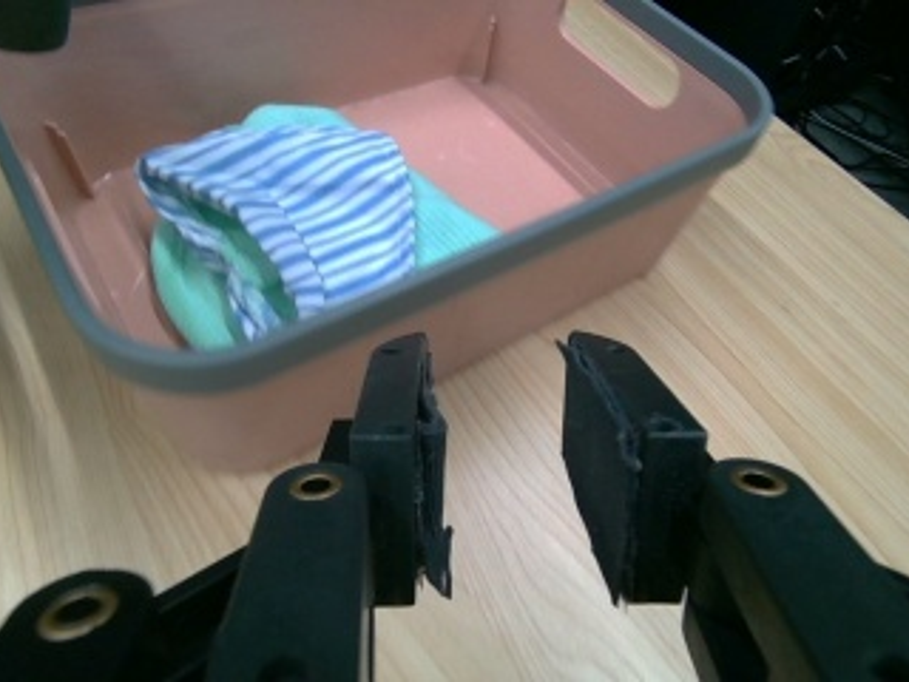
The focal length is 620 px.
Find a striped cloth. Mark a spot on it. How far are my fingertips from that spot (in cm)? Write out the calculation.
Where the fingertips would meet: pixel (493, 376), depth ≈ 11.2 cm
Striped cloth: pixel (311, 183), depth ≈ 24.8 cm
Forward = object depth - fingertip depth = 24.8 - 11.2 = 13.6 cm
Right of the fingertips ≈ -6.3 cm
Down from the fingertips ≈ -7.0 cm
Total distance = √(forward² + right² + down²) = √(13.6² + (-6.3)² + (-7.0)²) = 16.5 cm
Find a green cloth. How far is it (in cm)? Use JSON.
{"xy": [453, 231], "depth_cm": 26.7}
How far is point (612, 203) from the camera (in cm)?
20.4
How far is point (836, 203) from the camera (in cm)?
36.4
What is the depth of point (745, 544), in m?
0.060
